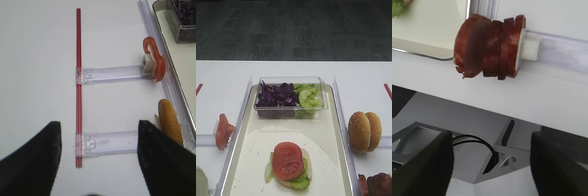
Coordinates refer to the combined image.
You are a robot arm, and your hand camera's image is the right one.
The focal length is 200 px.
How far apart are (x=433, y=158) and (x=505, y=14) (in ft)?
0.635

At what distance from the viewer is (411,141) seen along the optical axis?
1.586ft

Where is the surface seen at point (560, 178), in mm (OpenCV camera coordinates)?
(26, 29, 74)

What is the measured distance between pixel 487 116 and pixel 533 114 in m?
0.331

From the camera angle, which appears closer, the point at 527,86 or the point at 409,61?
the point at 527,86

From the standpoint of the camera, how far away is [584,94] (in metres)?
0.238

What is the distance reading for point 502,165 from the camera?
0.365m

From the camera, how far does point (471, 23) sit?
0.189 m

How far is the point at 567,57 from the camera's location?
229 millimetres

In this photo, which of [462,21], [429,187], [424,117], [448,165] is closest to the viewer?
[429,187]

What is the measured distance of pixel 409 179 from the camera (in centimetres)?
7.2

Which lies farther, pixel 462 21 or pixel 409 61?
pixel 409 61

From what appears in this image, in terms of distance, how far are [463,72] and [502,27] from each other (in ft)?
0.196

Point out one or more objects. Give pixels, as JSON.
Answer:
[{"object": "clear holder", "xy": [573, 51]}]

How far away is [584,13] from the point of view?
21.0cm

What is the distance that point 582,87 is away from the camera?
0.236m

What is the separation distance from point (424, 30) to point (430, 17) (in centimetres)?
1.9

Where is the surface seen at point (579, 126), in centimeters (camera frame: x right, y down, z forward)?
(11.3, 3.6, 25.3)
